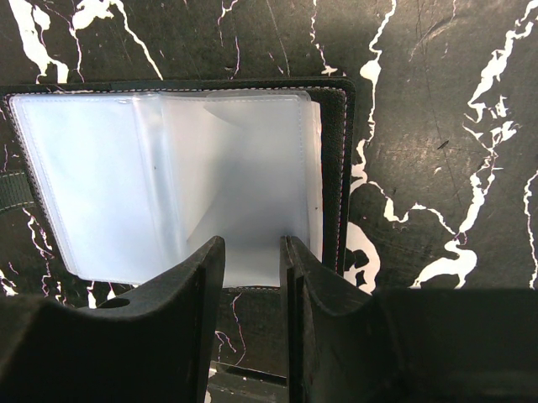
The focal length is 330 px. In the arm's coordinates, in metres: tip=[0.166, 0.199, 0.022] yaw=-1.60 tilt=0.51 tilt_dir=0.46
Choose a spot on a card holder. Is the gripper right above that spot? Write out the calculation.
Card holder: at (183, 192)
Where the gripper would land: (255, 235)
Gap right in the picture ≈ -0.033 m
Gap up in the picture ≈ 0.019 m
Picture right, in the arm's axes = (cos(yaw), sin(yaw)) = (cos(-1.60), sin(-1.60)) = (-0.029, -1.000)
Picture up, in the arm's axes = (-sin(yaw), cos(yaw)) = (1.000, -0.029)
Move = gap right · picture right + gap up · picture up = -0.033 · (-0.029, -1.000) + 0.019 · (1.000, -0.029) = (0.020, 0.032) m
New position = tip + move = (0.166, 0.199) + (0.020, 0.032) = (0.186, 0.231) m
Length of the move = √(0.020² + 0.032²) = 0.038 m
Lined up (within 0.02 m)? 0.038 ≥ 0.02, so no
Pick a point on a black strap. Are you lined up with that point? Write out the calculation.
Black strap: at (15, 195)
Where the gripper would land: (255, 235)
Gap right in the picture ≈ -0.137 m
Gap up in the picture ≈ 0.004 m
Picture right, in the arm's axes = (cos(yaw), sin(yaw)) = (cos(-1.60), sin(-1.60)) = (-0.029, -1.000)
Picture up, in the arm's axes = (-sin(yaw), cos(yaw)) = (1.000, -0.029)
Move = gap right · picture right + gap up · picture up = -0.137 · (-0.029, -1.000) + 0.004 · (1.000, -0.029) = (0.008, 0.137) m
New position = tip + move = (0.166, 0.199) + (0.008, 0.137) = (0.174, 0.336) m
Length of the move = √(0.008² + 0.137²) = 0.137 m
Lined up (within 0.02 m)? 0.137 ≥ 0.02, so no
